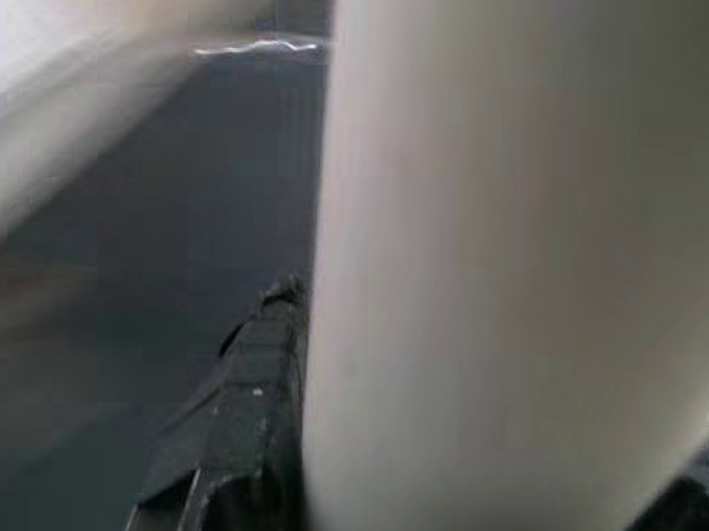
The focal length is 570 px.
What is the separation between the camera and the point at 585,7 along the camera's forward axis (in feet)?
0.135

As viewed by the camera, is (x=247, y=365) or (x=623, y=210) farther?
(x=247, y=365)

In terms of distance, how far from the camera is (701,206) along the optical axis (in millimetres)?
46

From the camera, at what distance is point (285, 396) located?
67mm

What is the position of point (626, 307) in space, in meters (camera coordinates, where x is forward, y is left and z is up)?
(0.051, -0.024, -0.004)

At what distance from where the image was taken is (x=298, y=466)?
65mm

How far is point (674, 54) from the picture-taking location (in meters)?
0.041

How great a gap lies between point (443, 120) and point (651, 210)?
0.061 ft

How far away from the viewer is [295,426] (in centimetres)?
6.6

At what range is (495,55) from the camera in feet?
0.145

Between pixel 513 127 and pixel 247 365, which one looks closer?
pixel 513 127

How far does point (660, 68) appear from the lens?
0.137 feet

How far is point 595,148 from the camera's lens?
45 millimetres

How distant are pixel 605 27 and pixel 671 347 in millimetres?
30

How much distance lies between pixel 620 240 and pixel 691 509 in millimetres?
36

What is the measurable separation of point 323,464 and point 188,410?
0.019 m

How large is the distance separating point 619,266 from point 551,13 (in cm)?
2.2

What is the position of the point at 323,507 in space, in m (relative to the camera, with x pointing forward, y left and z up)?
(0.062, 0.003, -0.026)

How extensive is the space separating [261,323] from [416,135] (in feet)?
0.128

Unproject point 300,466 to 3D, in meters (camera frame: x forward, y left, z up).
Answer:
(0.065, 0.006, -0.022)

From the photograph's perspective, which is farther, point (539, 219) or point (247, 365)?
point (247, 365)
